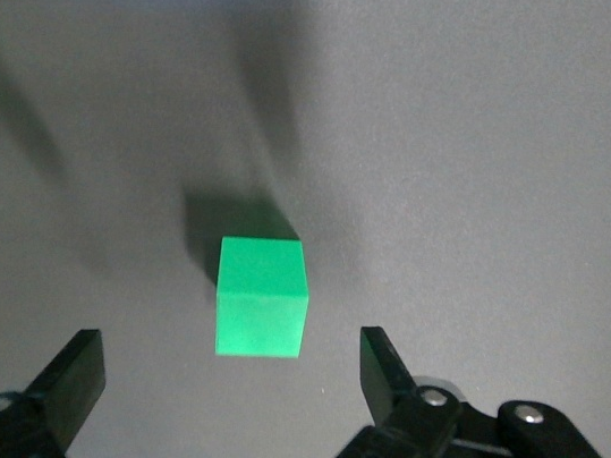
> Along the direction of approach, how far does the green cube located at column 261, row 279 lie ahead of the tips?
0.011 meters
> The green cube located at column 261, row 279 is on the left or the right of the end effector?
right
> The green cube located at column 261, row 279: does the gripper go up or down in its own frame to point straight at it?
up
